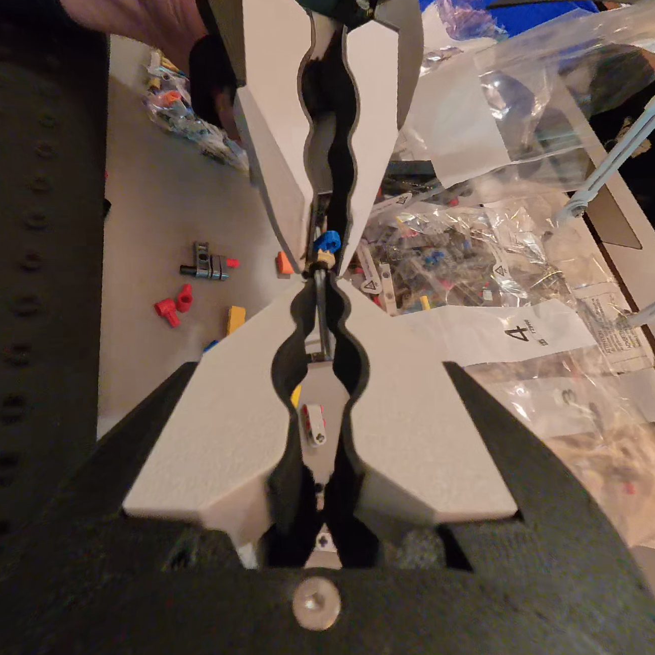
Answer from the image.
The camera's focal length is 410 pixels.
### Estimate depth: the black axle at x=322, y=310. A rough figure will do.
13 centimetres

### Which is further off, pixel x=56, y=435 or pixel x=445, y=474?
Pixel x=56, y=435

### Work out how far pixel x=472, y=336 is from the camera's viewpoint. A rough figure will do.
26 centimetres

